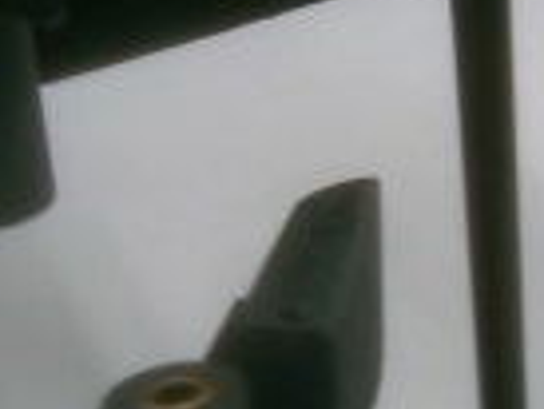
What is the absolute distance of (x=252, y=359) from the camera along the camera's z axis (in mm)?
74

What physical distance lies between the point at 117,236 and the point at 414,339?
131 mm

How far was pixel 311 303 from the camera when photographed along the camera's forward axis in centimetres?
7.6

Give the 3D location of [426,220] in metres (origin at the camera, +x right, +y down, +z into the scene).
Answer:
(0.059, 0.006, 0.321)

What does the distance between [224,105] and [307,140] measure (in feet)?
0.189

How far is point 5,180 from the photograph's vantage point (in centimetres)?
18.5

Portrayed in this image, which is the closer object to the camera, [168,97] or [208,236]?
[208,236]

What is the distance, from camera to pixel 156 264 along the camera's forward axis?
1.079ft

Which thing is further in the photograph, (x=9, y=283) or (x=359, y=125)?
(x=359, y=125)

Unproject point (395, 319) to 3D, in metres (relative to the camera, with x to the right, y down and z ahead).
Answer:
(0.041, 0.038, 0.281)

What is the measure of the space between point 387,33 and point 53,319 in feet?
0.767

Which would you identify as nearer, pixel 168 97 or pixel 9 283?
pixel 9 283

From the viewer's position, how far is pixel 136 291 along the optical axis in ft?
1.044

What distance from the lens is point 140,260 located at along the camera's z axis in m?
0.332

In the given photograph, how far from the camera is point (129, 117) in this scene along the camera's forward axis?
1.397ft

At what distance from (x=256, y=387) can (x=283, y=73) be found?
372mm

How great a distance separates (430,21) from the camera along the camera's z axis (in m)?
0.461
